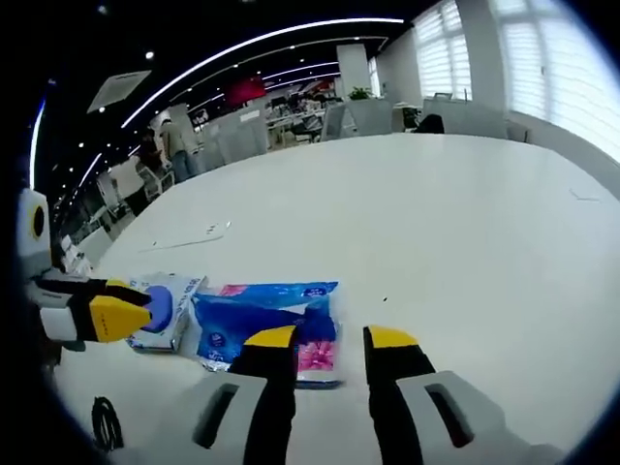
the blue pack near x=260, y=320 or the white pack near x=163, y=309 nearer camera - the blue pack
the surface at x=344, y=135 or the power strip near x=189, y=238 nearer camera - the power strip near x=189, y=238
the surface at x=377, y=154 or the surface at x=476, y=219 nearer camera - the surface at x=476, y=219
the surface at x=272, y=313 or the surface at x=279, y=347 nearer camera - the surface at x=279, y=347
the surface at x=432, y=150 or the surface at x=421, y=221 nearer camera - the surface at x=421, y=221
